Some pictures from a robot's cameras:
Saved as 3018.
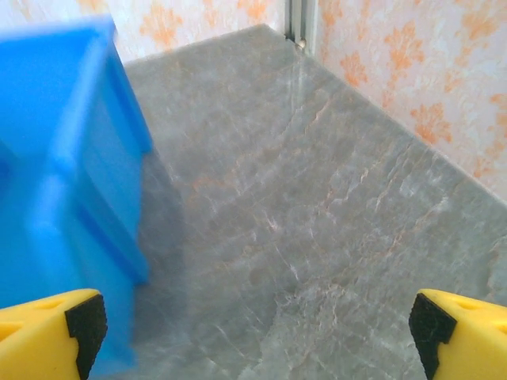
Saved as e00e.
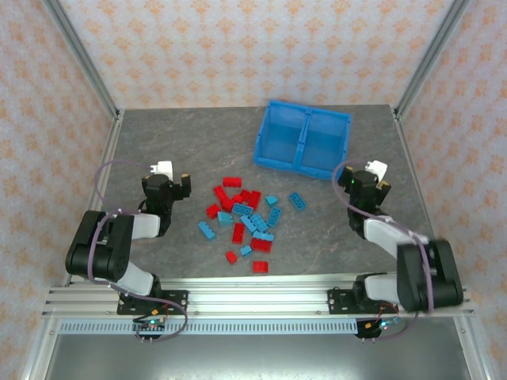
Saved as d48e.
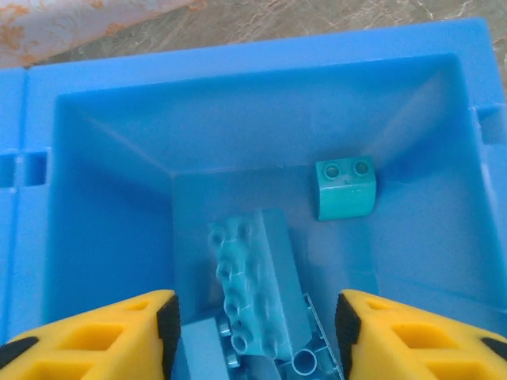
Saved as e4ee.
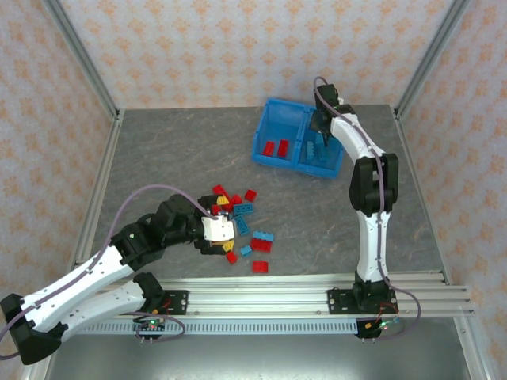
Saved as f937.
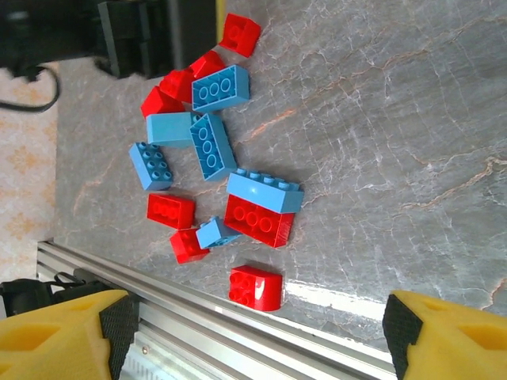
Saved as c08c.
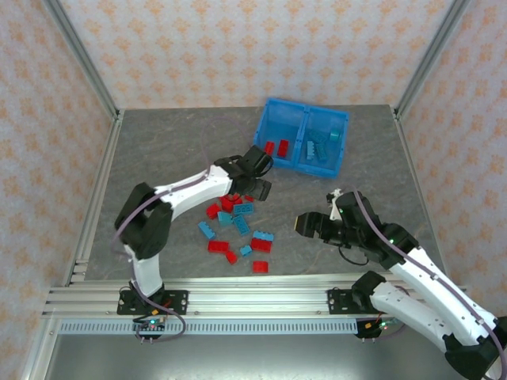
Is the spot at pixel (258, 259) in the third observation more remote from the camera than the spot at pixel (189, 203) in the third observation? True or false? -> false
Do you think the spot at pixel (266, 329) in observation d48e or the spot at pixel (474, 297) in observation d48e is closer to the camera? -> the spot at pixel (474, 297) in observation d48e
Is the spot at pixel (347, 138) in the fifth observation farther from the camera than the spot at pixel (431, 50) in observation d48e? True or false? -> true
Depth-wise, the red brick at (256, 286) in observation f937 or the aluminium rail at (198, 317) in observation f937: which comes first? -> the red brick
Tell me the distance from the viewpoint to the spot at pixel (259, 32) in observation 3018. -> 18.4 inches
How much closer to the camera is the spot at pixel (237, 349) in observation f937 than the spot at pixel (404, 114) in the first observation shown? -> 2.3 inches
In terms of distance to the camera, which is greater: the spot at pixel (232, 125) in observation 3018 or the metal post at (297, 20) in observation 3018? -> the metal post at (297, 20) in observation 3018
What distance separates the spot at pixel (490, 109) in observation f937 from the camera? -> 7.6 inches
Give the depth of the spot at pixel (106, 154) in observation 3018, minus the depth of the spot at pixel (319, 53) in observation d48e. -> 4.0 inches
